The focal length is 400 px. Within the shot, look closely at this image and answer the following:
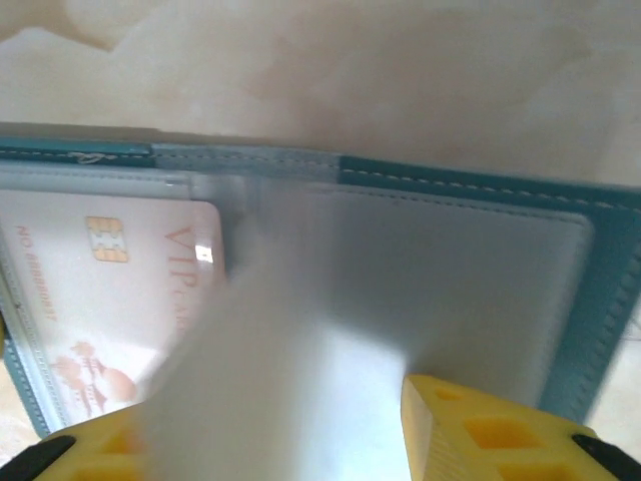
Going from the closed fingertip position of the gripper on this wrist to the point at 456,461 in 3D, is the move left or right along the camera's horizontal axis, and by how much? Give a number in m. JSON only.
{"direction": "right", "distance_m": 0.020}

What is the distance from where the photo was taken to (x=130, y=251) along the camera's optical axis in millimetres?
100

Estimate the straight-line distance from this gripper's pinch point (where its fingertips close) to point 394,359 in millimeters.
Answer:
21

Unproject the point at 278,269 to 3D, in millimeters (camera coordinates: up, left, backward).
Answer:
(-6, 10, -95)

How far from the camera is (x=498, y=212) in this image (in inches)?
3.37

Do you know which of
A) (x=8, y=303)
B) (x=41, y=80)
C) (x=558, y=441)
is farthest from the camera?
(x=8, y=303)

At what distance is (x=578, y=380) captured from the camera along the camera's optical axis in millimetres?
100

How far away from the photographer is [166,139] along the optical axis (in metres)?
0.09

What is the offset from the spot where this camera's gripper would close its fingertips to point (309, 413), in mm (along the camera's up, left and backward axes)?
(-12, 4, -16)

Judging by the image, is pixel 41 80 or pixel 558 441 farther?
pixel 41 80

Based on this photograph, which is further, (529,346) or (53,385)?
(53,385)

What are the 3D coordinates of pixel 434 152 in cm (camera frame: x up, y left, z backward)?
(1.9, -2.4, -8.3)

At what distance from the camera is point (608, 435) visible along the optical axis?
111 mm

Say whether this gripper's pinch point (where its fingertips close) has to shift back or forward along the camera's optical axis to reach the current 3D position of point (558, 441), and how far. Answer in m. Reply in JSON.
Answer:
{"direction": "back", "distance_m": 0.032}

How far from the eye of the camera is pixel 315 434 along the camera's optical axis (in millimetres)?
113

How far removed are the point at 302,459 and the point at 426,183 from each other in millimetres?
86

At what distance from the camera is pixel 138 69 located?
82 mm

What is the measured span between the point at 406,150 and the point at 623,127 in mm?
42

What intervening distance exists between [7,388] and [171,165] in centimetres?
10.4

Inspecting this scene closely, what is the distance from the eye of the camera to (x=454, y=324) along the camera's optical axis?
9.7cm

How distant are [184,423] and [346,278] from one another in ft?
0.15

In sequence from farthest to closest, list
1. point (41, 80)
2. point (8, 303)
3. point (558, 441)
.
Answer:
1. point (8, 303)
2. point (41, 80)
3. point (558, 441)

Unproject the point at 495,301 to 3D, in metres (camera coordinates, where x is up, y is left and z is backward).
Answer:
(-0.013, -0.042, -0.093)

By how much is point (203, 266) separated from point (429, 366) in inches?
2.49

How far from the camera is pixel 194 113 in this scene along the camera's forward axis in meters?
0.09

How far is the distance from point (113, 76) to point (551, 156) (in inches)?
3.68
